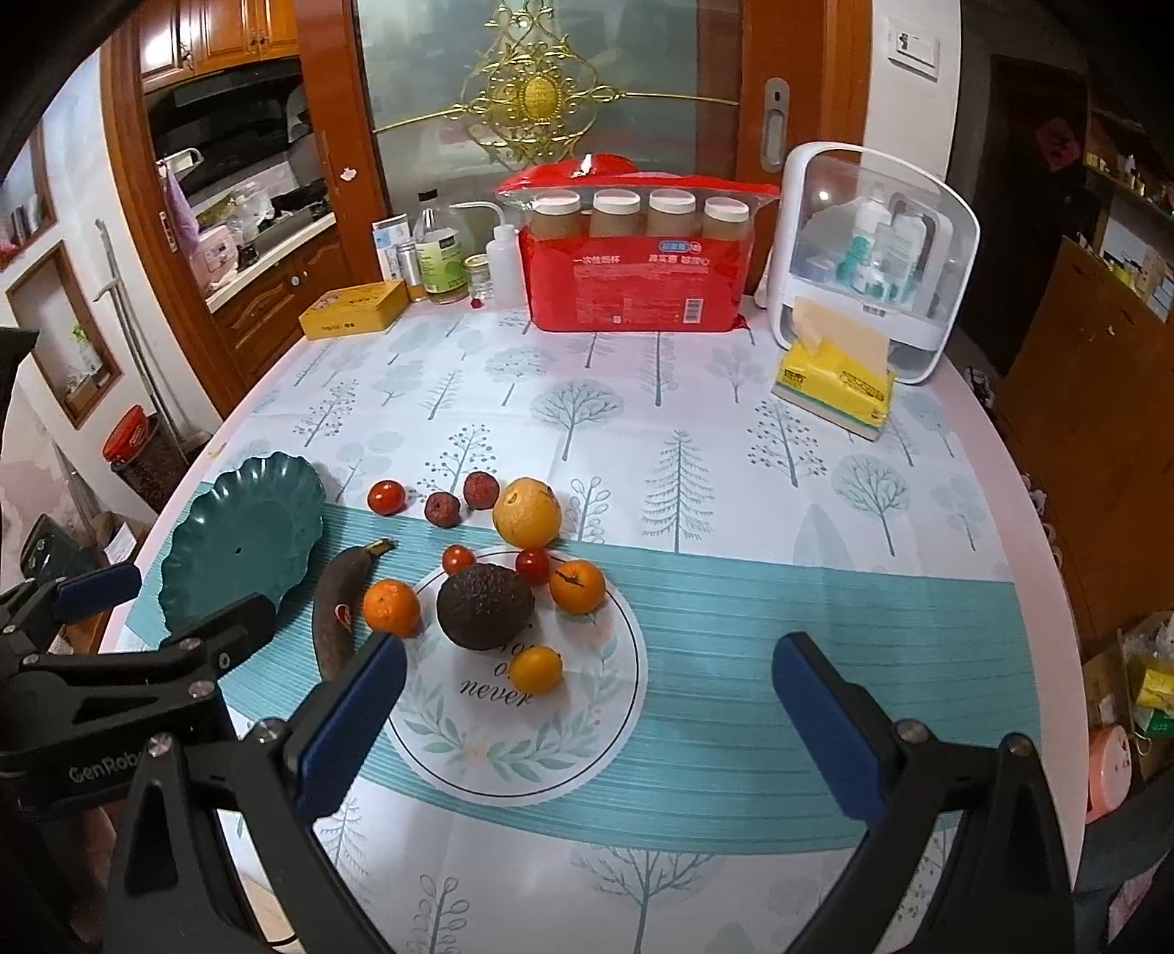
[request] 70 mm wide hole, the large yellow citrus @ (527, 514) pass or not
A) Yes B) No
[reply] A
[request] How far into the scene is the large yellow citrus @ (527, 514), counting from the camera?
A) 1312 mm B) 660 mm C) 167 mm D) 332 mm
[reply] D
[request] Measure the yellow tissue pack @ (841, 379) to the large yellow citrus @ (527, 514), straight line.
A) 189 mm B) 671 mm C) 356 mm D) 1263 mm
[reply] C
